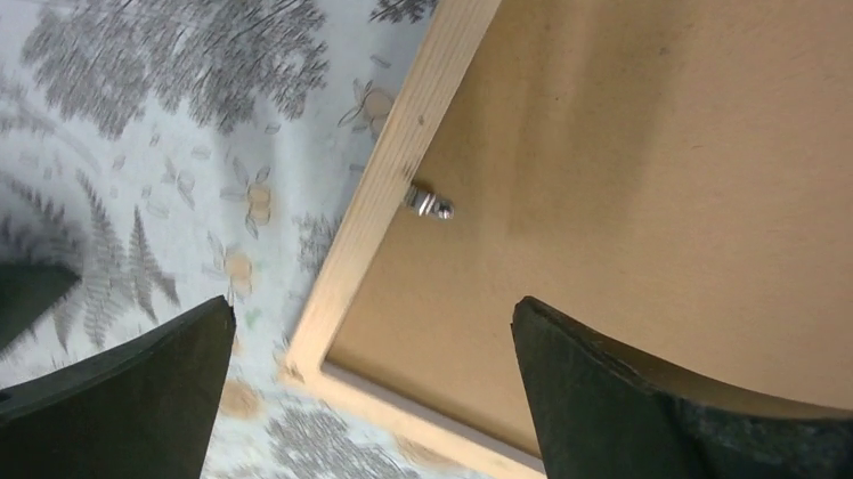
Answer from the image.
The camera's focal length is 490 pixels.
Distance from the claw tips to the floral cloth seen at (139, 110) is estimated at 4.7 inches.
The small metal clip sits 1.8 inches from the gripper's fingertips.
